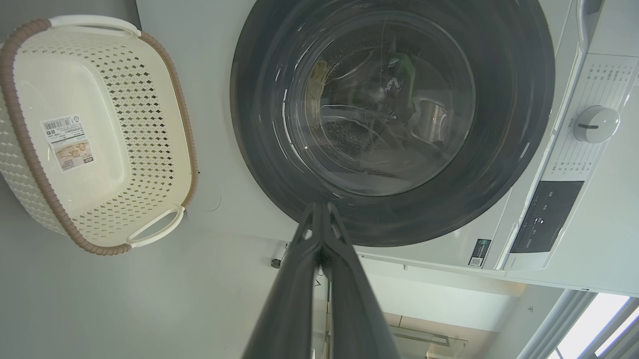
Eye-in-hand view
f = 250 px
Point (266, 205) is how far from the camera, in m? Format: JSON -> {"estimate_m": 0.513}
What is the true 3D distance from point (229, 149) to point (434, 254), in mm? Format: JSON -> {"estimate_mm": 431}
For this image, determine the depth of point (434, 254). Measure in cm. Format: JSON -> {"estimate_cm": 43.9}
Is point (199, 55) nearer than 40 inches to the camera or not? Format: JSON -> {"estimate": true}
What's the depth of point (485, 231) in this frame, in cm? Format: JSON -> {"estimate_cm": 39.7}
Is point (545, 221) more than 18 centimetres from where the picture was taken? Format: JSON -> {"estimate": true}
